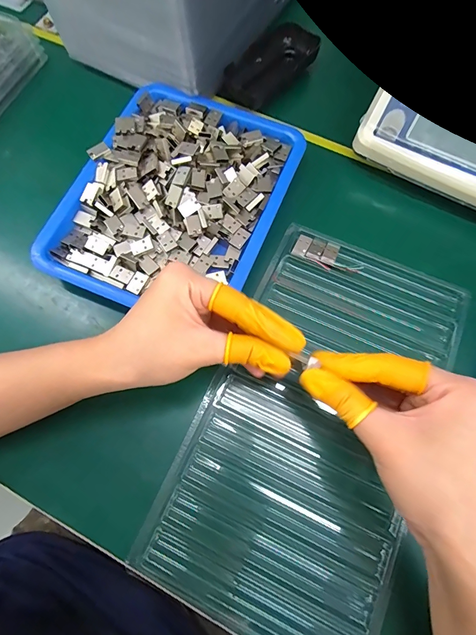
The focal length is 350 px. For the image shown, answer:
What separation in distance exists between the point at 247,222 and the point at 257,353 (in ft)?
0.452

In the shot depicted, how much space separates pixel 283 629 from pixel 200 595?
2.26 inches

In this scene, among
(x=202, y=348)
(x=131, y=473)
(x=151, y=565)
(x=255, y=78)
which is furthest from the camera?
(x=255, y=78)

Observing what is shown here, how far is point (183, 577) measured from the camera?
9.20 inches

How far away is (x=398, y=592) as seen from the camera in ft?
0.748

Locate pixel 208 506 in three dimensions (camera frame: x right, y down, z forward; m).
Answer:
(-0.021, 0.136, 0.251)

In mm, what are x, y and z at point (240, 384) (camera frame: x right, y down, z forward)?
(2, 53, 272)

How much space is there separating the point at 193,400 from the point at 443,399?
167mm

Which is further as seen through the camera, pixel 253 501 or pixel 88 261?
pixel 88 261

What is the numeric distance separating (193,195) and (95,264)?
0.103m

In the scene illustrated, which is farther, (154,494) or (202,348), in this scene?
(154,494)

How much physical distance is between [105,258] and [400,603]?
32.7 centimetres

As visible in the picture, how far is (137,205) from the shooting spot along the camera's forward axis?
30.0 centimetres

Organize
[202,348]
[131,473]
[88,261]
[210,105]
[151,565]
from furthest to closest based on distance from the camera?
[210,105]
[88,261]
[131,473]
[151,565]
[202,348]

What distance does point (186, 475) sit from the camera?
0.818 ft

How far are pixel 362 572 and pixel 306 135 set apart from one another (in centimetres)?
35.2

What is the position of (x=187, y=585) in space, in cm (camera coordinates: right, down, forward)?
(-3.4, 18.0, 23.3)

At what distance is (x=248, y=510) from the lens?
0.255 m

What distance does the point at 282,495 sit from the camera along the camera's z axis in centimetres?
26.0

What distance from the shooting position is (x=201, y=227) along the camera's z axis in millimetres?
298

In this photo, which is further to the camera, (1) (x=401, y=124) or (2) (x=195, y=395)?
(1) (x=401, y=124)

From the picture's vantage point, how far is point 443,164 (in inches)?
11.69

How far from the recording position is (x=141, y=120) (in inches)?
12.42
